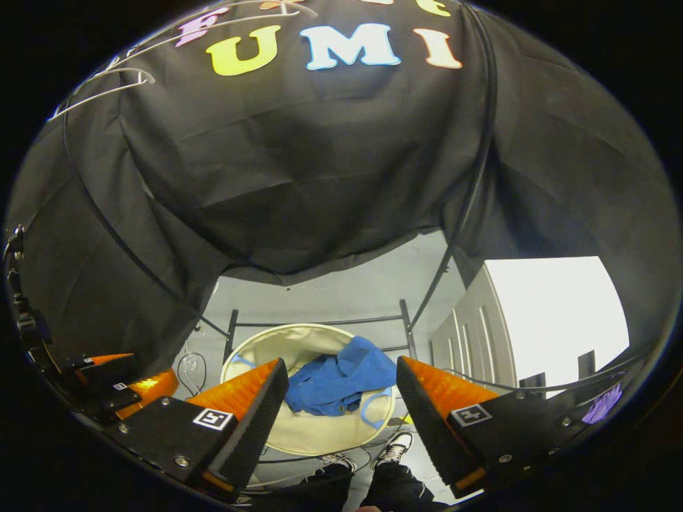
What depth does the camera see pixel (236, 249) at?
106 centimetres
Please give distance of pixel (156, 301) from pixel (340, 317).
87 centimetres
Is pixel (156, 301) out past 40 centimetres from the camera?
yes
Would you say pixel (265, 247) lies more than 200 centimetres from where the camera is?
no
